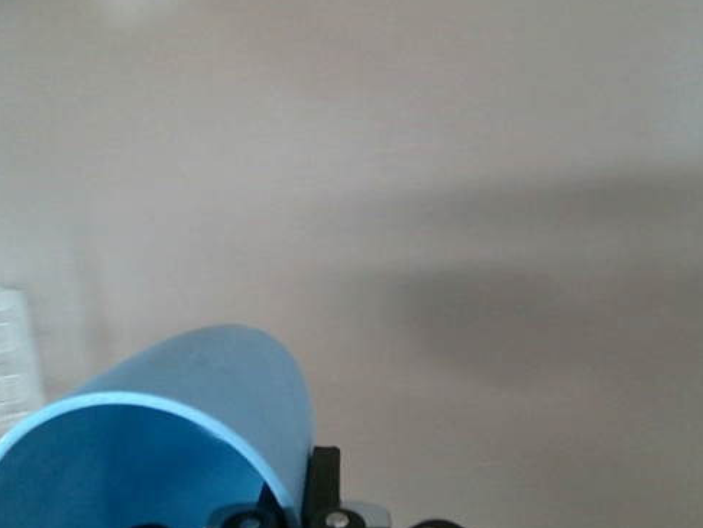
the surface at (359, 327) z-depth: 0.47 m
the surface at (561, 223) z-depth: 0.36 m
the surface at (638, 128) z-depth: 0.32 m
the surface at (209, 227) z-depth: 0.56 m
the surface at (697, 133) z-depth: 0.31 m
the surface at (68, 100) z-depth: 0.67 m
